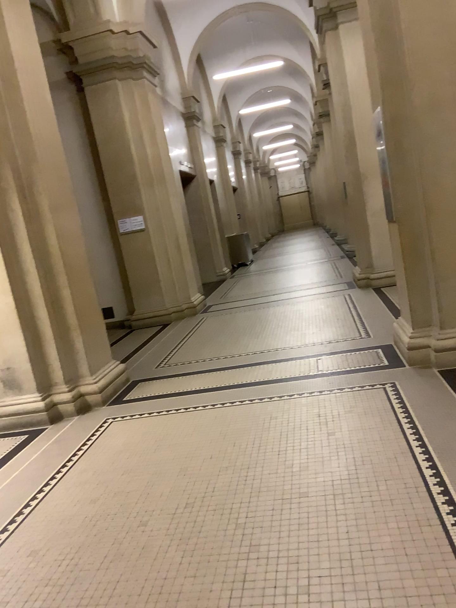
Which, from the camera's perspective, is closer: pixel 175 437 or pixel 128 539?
pixel 128 539

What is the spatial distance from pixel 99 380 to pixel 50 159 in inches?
81.5

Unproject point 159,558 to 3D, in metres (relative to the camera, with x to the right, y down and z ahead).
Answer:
(-0.31, 1.18, 2.29)

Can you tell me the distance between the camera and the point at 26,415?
4.51m

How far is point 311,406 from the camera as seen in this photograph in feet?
12.3

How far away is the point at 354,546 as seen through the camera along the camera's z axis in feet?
6.97

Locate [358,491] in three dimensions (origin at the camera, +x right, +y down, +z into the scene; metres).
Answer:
(0.66, 0.97, 2.51)

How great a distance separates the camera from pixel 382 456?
9.19ft

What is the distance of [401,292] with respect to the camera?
4.26m

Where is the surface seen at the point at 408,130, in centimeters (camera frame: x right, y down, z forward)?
(138, -126, 382)

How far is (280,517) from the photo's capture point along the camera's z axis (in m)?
2.41

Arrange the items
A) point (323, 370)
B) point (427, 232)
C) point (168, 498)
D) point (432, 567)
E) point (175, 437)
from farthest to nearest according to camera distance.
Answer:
point (323, 370)
point (427, 232)
point (175, 437)
point (168, 498)
point (432, 567)

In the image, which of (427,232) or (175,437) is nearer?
(175,437)

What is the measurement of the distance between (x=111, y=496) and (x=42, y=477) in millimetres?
704

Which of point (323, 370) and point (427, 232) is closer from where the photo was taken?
point (427, 232)

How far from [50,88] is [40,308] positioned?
6.72ft

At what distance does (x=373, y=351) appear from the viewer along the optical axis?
4594 millimetres

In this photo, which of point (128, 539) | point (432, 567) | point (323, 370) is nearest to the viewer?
point (432, 567)

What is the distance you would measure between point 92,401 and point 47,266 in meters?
1.31

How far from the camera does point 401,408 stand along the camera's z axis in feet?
11.0

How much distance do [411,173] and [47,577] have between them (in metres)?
3.55

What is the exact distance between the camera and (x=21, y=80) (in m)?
4.36

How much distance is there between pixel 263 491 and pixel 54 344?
8.81ft
